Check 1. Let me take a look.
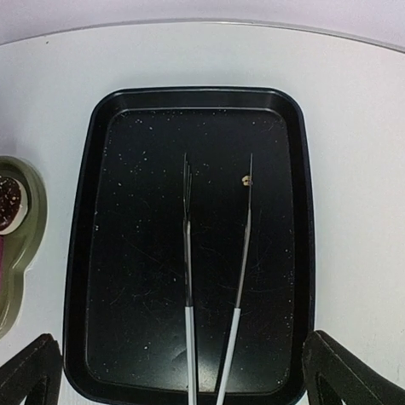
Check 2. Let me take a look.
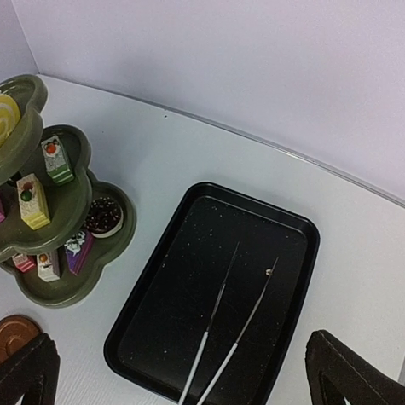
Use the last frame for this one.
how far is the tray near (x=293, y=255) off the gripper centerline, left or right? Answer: 183mm to the right
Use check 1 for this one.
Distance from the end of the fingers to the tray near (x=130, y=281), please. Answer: Roughly 203mm
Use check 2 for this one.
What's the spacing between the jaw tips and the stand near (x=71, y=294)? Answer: Roughly 384mm
